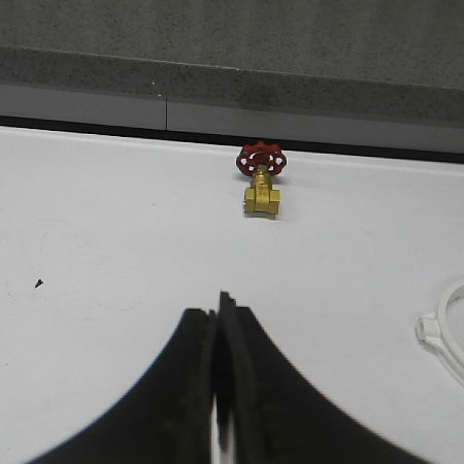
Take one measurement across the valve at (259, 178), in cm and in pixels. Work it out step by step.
Actual span: about 7.2 cm
Opposite edges: (257, 211), (263, 142)
Span in pixels = sqrt((263 - 257)^2 + (211 - 142)^2) = 69 px
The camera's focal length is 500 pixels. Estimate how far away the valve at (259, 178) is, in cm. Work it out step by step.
Distance from the camera = focal length * actual span / span in pixels = 500 * 7.2 / 69 = 52.2 cm
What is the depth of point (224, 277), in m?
0.442
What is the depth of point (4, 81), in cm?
55.4
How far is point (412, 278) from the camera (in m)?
0.458
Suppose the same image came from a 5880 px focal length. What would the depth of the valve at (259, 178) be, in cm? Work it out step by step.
Distance from the camera = focal length * actual span / span in pixels = 5880 * 7.2 / 69 = 613.6 cm
